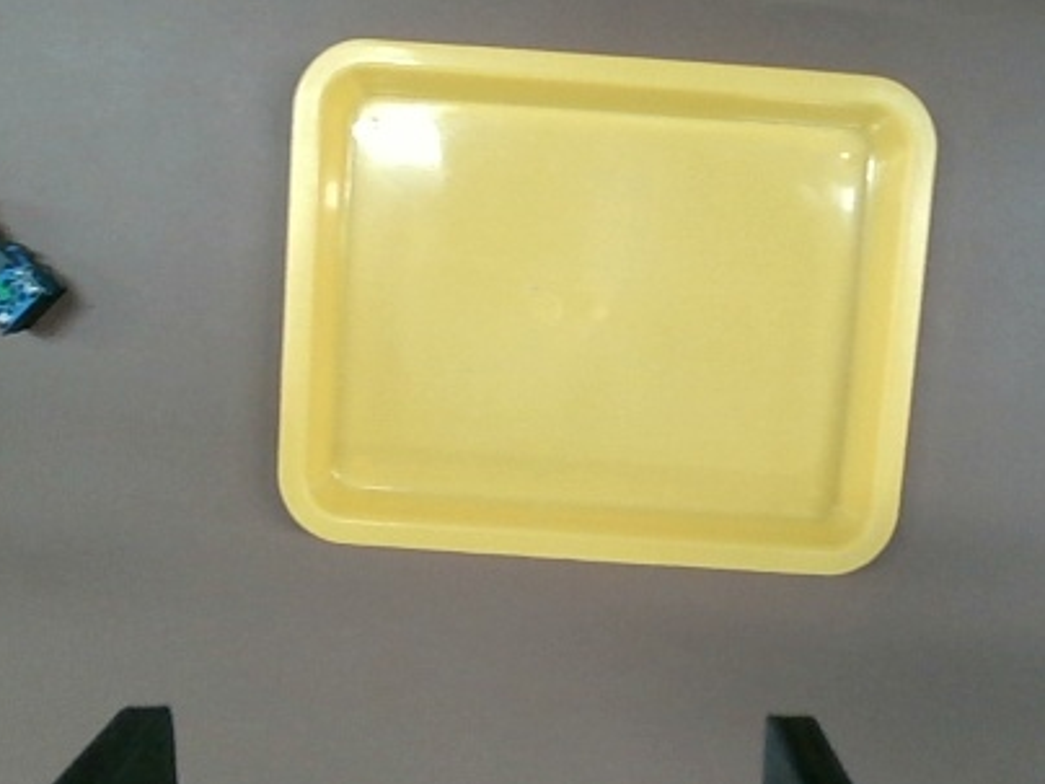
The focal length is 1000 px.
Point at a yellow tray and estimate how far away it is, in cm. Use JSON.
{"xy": [609, 304], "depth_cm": 55.4}
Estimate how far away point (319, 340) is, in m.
0.542
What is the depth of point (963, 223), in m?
0.550
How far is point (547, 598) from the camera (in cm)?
57.1
